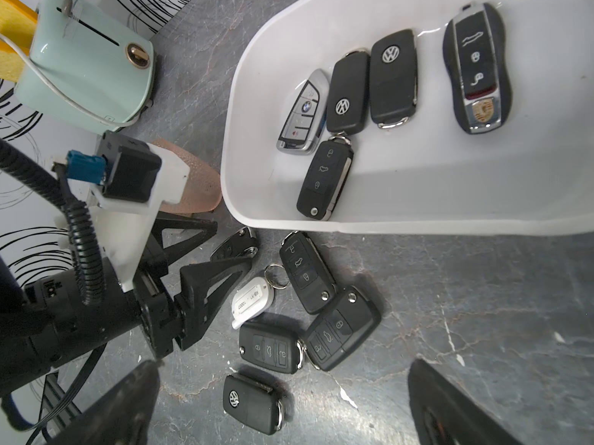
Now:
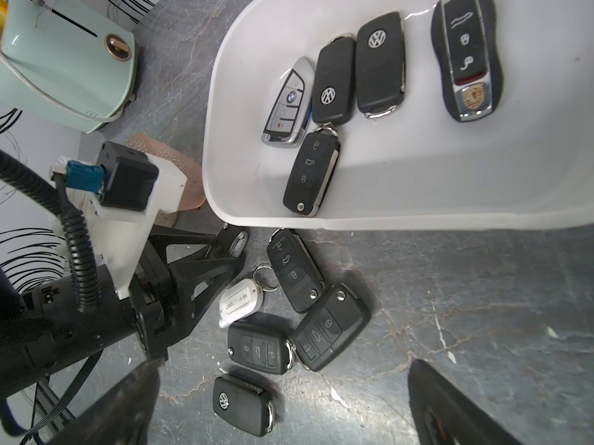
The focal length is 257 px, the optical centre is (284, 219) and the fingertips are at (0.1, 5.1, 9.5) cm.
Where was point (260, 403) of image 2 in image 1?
[271, 402]
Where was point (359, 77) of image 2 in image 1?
[373, 89]
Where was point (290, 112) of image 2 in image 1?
[305, 121]
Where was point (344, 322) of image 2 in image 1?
[354, 324]
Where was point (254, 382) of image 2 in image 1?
[264, 381]
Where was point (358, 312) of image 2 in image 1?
[369, 314]
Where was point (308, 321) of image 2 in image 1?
[319, 322]
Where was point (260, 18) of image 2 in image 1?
[280, 32]
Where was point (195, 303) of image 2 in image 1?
[208, 305]
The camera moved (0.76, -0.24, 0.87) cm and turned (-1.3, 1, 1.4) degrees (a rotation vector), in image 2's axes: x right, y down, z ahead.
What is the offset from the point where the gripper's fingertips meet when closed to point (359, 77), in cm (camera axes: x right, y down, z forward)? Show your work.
Match in image 1: (373, 89)
Lens distortion: small
Corrected for the turn = (373, 89) rotated by (1.3, -1, -1.4) degrees = (366, 80)
Disparity in x = 366 - 359 = 7 px, too small to triangulate
Depth ≈ 18.8 cm
Right of the camera ≈ 5.5 cm
Down from the camera ≈ -9.7 cm
Offset = (right, down, depth) - fingertips = (5.5, -9.7, 18.8) - (0.1, 5.1, 9.5) = (5.4, -14.8, 9.3) cm
Would closing now pinch that exact spot? no
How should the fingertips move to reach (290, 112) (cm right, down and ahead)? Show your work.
Match in image 1: (305, 121)
Lens distortion: small
Corrected for the turn = (305, 121) rotated by (1.3, -1, -1.4) degrees = (298, 114)
Disparity in x = 298 - 290 = 8 px, too small to triangulate
Depth ≈ 22.8 cm
Right of the camera ≈ 0.5 cm
Down from the camera ≈ -8.9 cm
Offset = (right, down, depth) - fingertips = (0.5, -8.9, 22.8) - (0.1, 5.1, 9.5) = (0.4, -14.0, 13.3) cm
Would closing now pinch that exact spot? no
